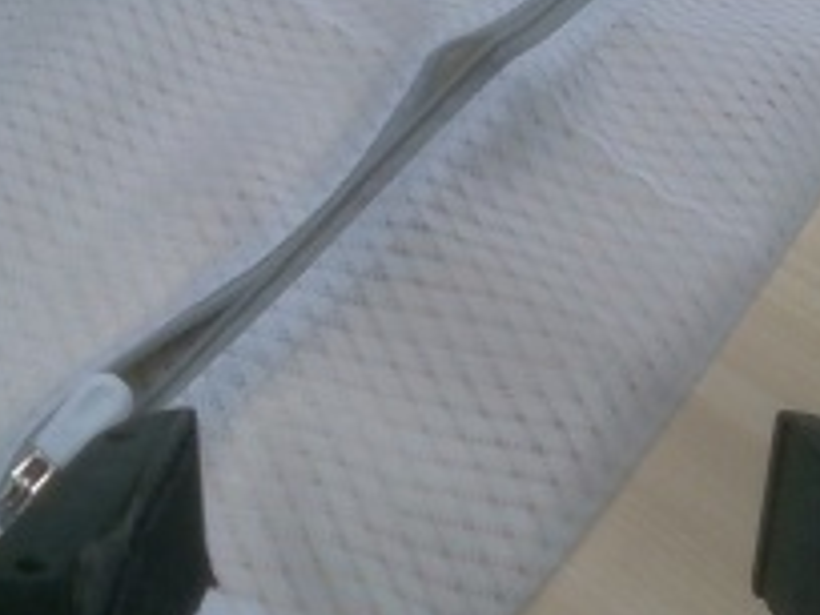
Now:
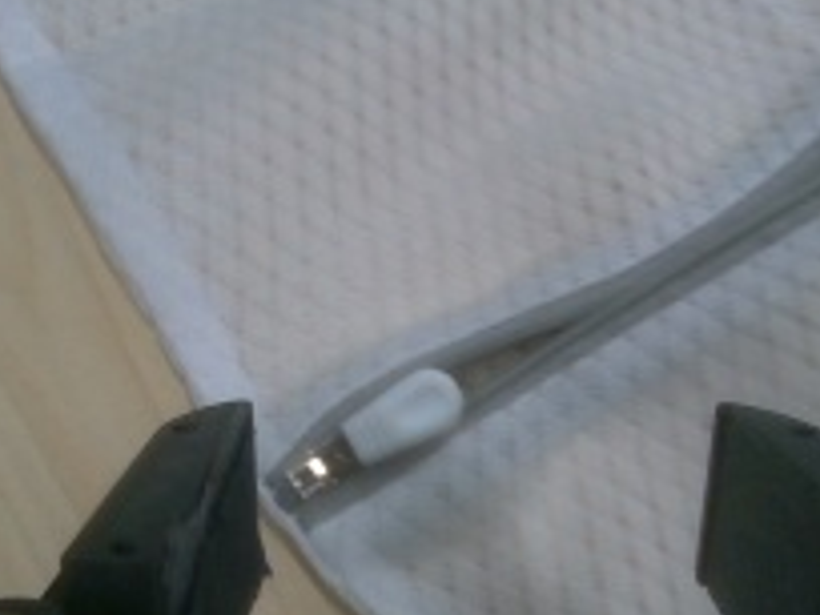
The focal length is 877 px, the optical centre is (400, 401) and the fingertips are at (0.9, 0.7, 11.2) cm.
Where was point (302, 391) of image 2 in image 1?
[8, 434]
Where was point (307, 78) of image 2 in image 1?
out of view
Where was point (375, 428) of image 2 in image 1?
[60, 435]
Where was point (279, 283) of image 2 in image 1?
out of view
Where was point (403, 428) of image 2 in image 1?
[83, 427]
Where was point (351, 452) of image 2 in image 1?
[47, 462]
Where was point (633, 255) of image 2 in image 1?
[268, 245]
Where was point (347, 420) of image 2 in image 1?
[37, 437]
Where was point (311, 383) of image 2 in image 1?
[16, 426]
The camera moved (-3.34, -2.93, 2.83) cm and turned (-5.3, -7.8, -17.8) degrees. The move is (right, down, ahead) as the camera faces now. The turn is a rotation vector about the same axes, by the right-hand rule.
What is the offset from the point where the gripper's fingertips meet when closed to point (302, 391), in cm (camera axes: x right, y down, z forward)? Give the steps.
Match in image 1: (8, 434)
Lens distortion: small
With the camera's turn undone = (8, 434) rotated by (5.3, 7.8, 17.8) degrees = (160, 256)
Disparity in x = 160 − 302 = -142 px
Pixels from centre = 160 − 400 = -240 px
Depth = (focal length × move right − pixels from centre × move ahead) / disparity = (877 × (-3.34) − (-240) × 2.83) / (-142) = (-2929.18 − (-679.2)) / (-142) = -2249.98 / (-142) = 15.8 cm
Right of the camera = (x − centre x) × depth / focal length = (302 − 400) × 15.8 / 877 = -1.8 cm
Down from the camera = (y − centre y) × depth / focal length = (391 − 401) × 15.8 / 877 = -0.2 cm
Offset = (right, down, depth) − fingertips = (-1.8, -0.2, 15.8) − (0.9, 0.7, 11.2) = (-2.7, -0.9, 4.6) cm
Would closing now pinch that exact spot? no
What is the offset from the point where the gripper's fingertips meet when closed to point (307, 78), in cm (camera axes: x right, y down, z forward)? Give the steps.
Match in image 1: out of view, so can't triangulate
Estimated depth ≈ 18.4 cm
Right of the camera = (x − centre x) × depth / focal length = (307 − 400) × 18.4 / 877 = -2.0 cm
Down from the camera = (y − centre y) × depth / focal length = (78 − 401) × 18.4 / 877 = -6.8 cm
Offset = (right, down, depth) − fingertips = (-2.0, -6.8, 18.4) − (0.9, 0.7, 11.2) = (-2.9, -7.5, 7.2) cm
Would closing now pinch that exact spot? no
